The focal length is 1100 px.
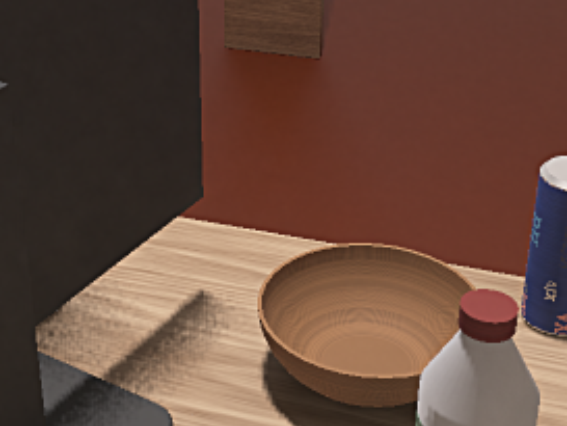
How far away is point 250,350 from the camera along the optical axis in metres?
0.850

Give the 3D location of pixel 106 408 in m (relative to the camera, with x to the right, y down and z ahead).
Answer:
(-0.124, 0.136, 0.774)

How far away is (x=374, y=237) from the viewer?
2383 mm

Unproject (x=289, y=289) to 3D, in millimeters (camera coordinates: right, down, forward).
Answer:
(4, 59, 856)

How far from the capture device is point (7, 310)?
2.129ft

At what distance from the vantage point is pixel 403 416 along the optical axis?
31.13 inches

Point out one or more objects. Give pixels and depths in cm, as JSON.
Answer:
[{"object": "bowl", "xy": [360, 318], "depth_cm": 87.3}]

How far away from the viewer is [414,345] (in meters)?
0.850

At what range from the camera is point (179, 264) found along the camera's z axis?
94.8 centimetres

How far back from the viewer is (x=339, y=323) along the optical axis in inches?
34.22

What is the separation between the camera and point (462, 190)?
2.566 meters
